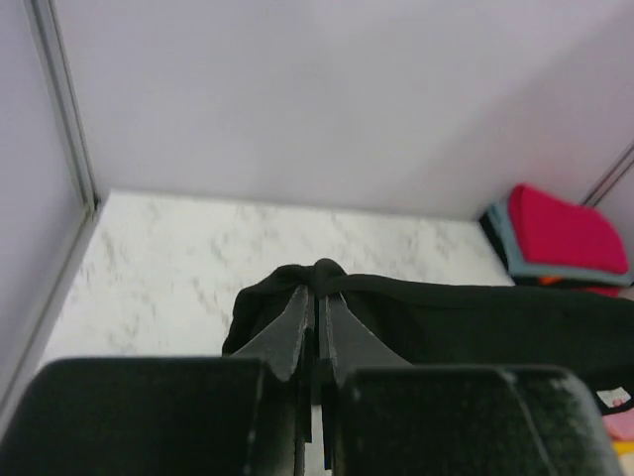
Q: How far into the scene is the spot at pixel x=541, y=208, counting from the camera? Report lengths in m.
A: 0.89 meters
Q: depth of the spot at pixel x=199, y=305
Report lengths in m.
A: 0.66 meters
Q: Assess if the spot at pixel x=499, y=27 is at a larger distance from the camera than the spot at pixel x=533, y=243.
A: no
